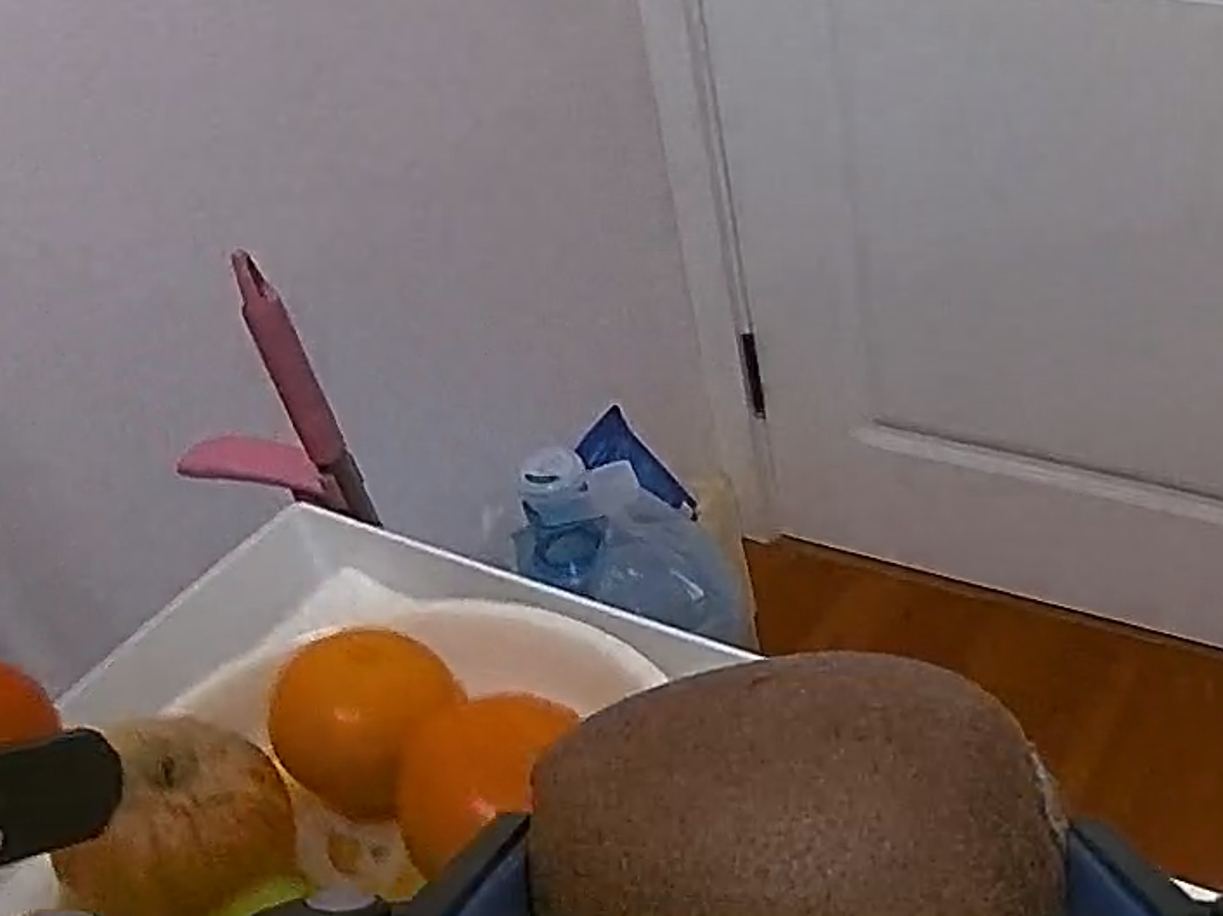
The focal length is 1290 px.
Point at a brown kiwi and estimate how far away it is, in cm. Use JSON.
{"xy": [787, 847], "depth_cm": 11.6}
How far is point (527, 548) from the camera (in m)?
1.036
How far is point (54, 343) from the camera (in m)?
0.799
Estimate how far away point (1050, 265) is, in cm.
123.7
